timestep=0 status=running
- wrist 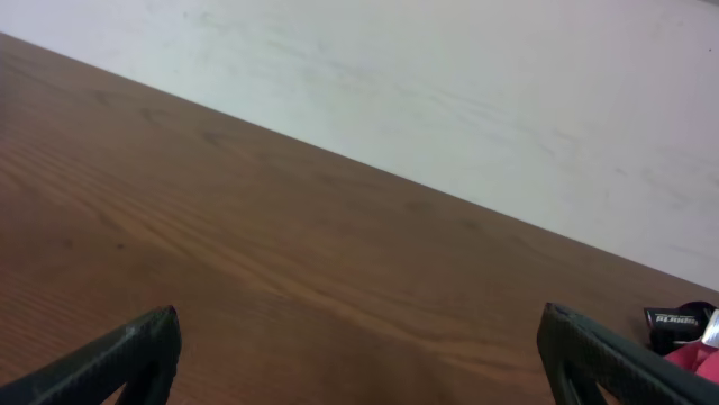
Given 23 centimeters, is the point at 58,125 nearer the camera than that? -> No
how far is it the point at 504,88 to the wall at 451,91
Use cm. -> 7.7 centimeters
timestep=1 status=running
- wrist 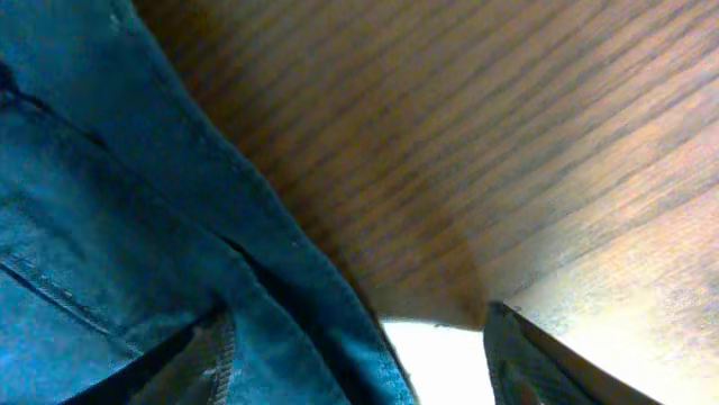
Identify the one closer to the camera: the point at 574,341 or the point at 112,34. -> The point at 112,34
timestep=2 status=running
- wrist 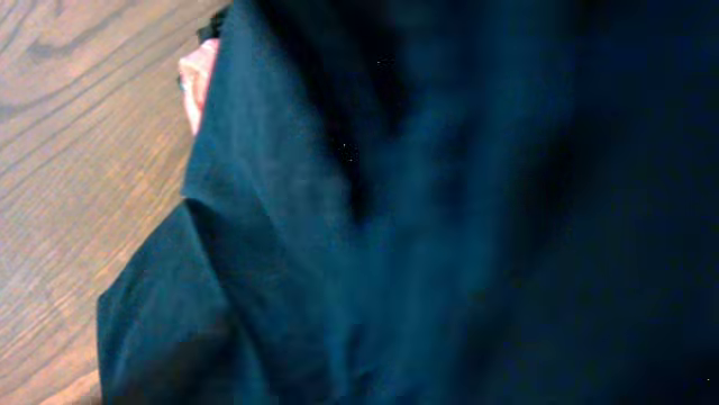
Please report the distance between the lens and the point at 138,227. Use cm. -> 33.0 centimeters
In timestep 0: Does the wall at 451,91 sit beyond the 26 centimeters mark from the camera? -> Yes
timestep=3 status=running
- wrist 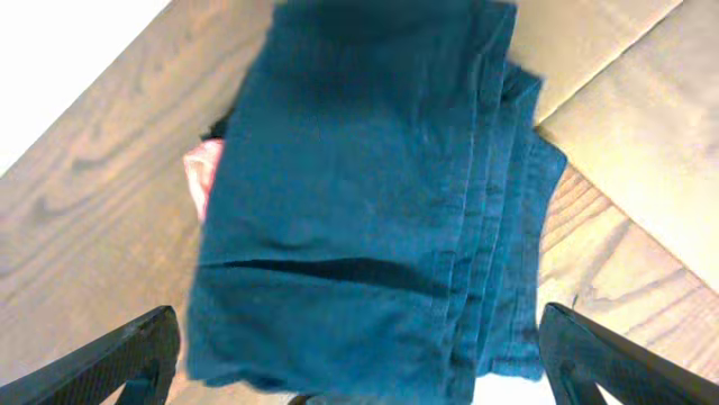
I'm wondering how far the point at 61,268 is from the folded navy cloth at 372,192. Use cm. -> 40.1 centimeters
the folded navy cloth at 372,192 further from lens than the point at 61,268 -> No
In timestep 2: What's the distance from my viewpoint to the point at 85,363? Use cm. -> 35.2 centimeters
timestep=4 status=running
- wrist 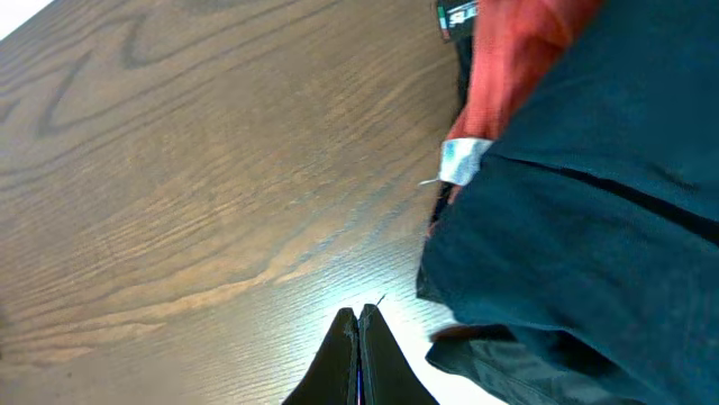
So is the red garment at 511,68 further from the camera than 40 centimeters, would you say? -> No
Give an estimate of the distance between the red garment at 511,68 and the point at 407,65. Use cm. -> 11.7 centimeters
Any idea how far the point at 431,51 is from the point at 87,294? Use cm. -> 44.2 centimeters
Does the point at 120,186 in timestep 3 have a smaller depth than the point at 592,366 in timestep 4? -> No
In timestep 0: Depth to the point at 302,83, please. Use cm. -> 59.7 centimeters
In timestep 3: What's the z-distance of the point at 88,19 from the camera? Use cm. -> 38.9 centimeters
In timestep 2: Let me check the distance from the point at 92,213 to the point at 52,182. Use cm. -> 5.0 centimeters
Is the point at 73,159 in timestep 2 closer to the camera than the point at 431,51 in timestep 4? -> No
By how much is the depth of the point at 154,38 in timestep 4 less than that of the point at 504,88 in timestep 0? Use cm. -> 18.6 centimeters
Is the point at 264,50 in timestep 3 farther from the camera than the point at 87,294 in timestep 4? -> No
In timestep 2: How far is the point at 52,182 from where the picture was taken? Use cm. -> 33.9 centimeters
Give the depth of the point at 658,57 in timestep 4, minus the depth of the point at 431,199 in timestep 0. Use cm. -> -43.5 centimeters
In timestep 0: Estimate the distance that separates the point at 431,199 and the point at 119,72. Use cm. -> 61.2 centimeters
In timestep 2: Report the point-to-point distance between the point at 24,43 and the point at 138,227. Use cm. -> 19.7 centimeters
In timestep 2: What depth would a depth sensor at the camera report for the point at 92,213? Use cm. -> 33.5 centimeters
